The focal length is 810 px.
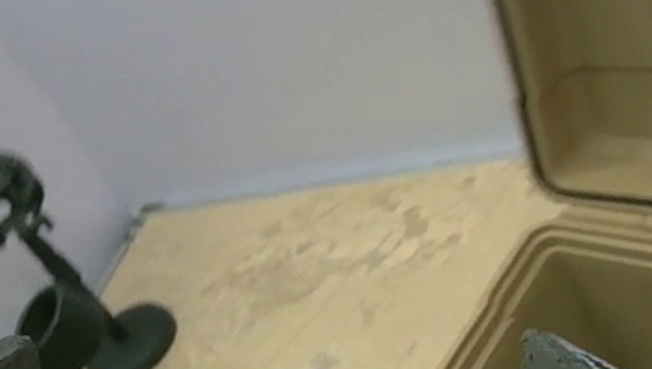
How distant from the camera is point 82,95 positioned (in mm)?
994

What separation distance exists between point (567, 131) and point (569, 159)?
0.02m

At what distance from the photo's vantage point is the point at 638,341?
0.48 meters

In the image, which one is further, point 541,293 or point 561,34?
point 541,293

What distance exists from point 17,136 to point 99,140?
0.10 m

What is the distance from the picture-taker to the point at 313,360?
72.3cm

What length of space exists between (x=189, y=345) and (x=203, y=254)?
0.466 feet

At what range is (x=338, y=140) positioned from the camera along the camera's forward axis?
91.5 cm

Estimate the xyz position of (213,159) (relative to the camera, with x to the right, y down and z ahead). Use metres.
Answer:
(-0.140, -0.030, 0.999)

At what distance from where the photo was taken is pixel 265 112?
36.30 inches

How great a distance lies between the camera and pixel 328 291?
78.7cm

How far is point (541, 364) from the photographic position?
12.9cm

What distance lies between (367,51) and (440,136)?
123mm

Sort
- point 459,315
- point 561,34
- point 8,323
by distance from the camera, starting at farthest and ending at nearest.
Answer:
1. point 8,323
2. point 459,315
3. point 561,34

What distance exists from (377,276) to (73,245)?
1.481 ft

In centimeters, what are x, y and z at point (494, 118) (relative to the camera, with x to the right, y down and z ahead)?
(16.8, -6.5, 83.2)

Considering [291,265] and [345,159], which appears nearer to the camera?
[291,265]

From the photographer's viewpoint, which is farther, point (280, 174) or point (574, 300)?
point (280, 174)

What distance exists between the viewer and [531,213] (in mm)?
748

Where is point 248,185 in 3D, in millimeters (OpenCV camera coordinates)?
(-97, 2, 1003)

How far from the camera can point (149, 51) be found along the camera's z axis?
911 mm

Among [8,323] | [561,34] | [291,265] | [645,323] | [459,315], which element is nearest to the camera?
[561,34]

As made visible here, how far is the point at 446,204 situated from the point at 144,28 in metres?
0.38
